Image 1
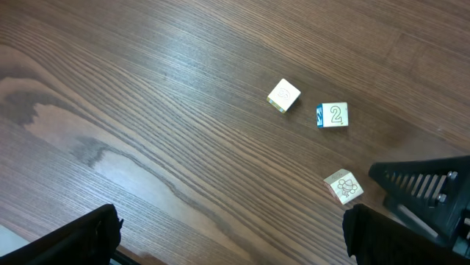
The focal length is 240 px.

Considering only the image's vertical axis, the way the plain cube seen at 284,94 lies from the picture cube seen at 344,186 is up.
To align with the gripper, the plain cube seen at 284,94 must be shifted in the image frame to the left.
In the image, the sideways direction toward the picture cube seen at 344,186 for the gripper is right.
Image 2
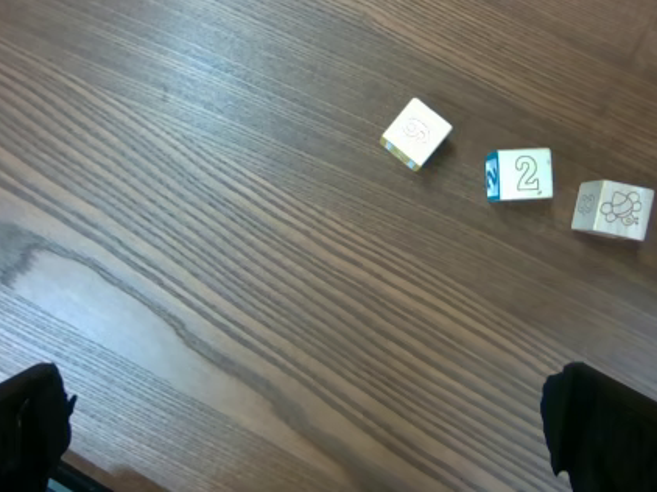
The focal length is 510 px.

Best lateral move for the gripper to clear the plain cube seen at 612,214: left.
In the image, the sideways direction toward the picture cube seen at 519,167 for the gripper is right.
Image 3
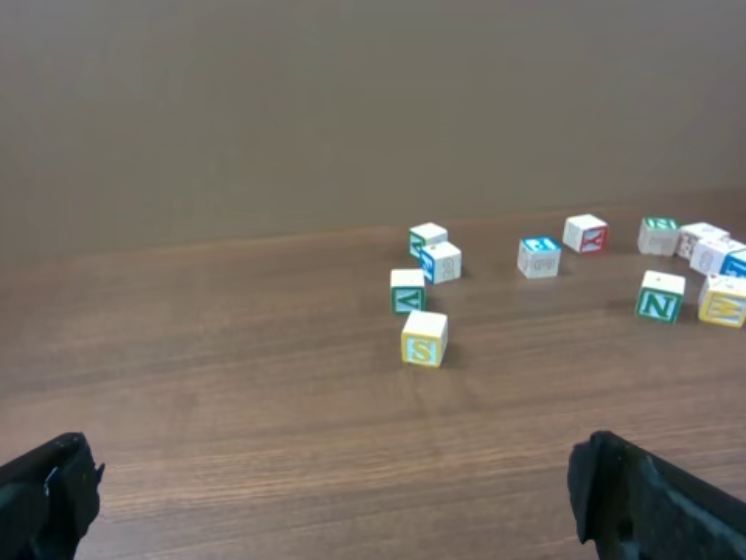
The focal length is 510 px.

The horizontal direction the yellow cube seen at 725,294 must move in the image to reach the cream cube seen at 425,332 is left.
